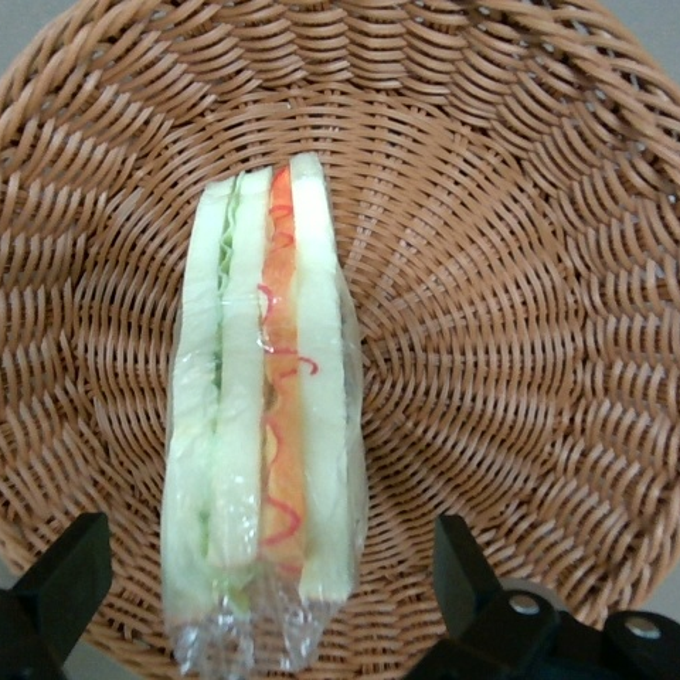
Prompt: Which direction along the image's vertical axis must the gripper shift to point at the sandwich at (268,425)? Format: JSON
Response: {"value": "up"}

Prompt: Should you shift left or right to be lined up with the basket at (540,284)? Format: JSON
Response: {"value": "right"}

Prompt: What forward distance along the approach axis separates the fingertips from the basket at (540,284) in cm? Format: JSON
Response: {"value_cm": 7.1}

